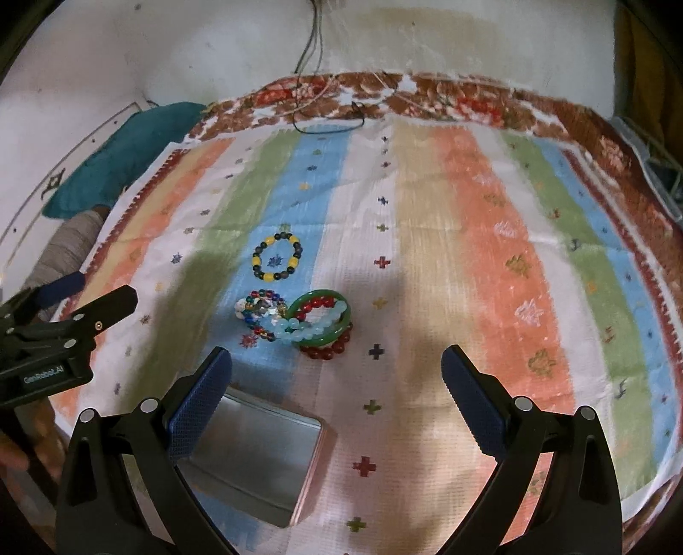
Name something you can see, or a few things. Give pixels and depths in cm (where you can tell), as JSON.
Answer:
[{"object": "open metal tin", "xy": [256, 453], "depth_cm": 20.2}, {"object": "multicolour bead bracelet", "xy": [261, 314]}, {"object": "green bangle", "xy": [324, 318]}]

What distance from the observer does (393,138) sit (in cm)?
50.7

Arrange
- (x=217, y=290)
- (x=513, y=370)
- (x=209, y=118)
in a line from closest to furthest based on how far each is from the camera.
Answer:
(x=513, y=370)
(x=217, y=290)
(x=209, y=118)

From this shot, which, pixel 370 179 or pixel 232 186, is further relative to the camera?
pixel 232 186

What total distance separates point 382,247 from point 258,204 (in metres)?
0.235

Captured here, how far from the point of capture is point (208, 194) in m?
0.472

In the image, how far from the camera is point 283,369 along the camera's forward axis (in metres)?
0.256

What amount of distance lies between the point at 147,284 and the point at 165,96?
105.4cm

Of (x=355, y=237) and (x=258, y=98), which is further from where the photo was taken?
(x=258, y=98)

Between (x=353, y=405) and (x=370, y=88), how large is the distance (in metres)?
0.863

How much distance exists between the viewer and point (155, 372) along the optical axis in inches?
9.99

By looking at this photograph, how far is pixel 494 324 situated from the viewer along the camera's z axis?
0.835 ft

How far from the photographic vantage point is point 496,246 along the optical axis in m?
0.313

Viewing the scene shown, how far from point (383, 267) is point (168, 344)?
29.2cm

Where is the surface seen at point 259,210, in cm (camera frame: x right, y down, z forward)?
(-13.6, -11.4, 41.6)

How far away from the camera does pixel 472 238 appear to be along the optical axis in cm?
32.4

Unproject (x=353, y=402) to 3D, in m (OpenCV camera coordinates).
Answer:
(0.012, 0.116, 0.228)

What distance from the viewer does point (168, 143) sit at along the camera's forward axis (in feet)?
2.213
